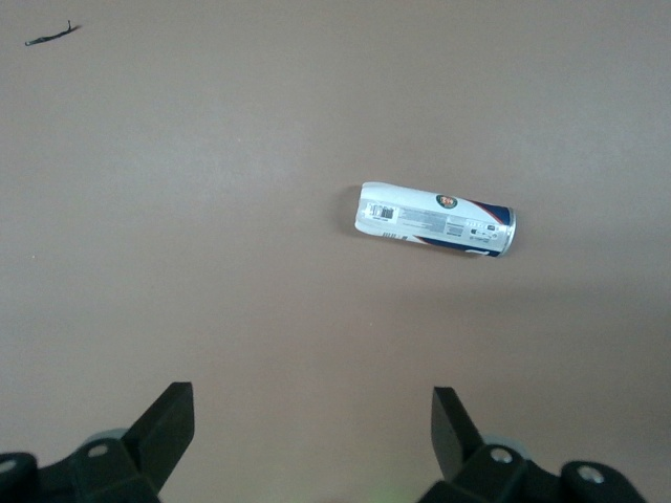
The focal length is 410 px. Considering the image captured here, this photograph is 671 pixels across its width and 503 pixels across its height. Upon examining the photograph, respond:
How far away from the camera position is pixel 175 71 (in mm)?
600

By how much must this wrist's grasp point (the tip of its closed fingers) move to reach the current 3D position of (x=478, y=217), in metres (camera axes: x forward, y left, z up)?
(0.384, -0.199, 0.114)

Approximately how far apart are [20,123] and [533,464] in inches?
30.90

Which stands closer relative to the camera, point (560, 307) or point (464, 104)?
point (464, 104)

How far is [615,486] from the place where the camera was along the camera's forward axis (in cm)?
9.2

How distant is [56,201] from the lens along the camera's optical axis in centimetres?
63.3

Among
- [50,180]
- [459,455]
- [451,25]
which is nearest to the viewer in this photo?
[459,455]

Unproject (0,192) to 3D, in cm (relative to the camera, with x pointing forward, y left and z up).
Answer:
(63.3, 53.1, 10.0)

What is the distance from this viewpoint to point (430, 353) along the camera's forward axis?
65.1 cm

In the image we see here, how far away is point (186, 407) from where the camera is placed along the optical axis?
0.15m

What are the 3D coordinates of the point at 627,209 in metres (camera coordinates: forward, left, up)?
(0.611, -0.438, 0.071)

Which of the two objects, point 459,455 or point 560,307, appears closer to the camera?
point 459,455

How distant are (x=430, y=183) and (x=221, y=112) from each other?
13.05 inches

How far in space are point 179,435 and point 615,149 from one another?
0.69m

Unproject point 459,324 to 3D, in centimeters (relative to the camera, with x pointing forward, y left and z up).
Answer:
(64.4, -19.2, -10.8)

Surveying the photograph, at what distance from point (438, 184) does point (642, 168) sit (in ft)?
1.00

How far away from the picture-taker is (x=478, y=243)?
55.6cm

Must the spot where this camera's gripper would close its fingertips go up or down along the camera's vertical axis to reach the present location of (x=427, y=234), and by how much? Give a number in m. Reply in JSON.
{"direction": "up", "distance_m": 0.092}

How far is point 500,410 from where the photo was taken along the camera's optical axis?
661 millimetres

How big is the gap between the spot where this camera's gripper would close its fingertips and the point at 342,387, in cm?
52.2

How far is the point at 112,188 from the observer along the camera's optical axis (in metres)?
0.63

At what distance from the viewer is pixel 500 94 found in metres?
0.59

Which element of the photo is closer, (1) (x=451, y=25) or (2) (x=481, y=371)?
(1) (x=451, y=25)

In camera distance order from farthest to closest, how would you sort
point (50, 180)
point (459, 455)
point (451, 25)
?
1. point (50, 180)
2. point (451, 25)
3. point (459, 455)

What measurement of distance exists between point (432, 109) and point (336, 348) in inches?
15.60

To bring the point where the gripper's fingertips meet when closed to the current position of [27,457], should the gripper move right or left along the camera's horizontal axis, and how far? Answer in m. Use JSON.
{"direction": "left", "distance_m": 0.068}

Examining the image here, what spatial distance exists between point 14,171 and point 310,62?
490 millimetres
